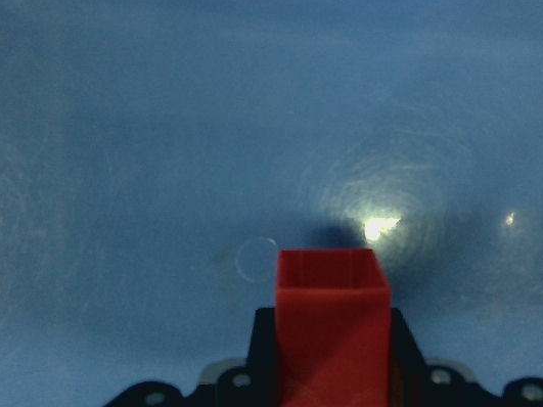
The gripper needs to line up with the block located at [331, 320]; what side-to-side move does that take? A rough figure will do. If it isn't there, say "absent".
2 mm to the left.
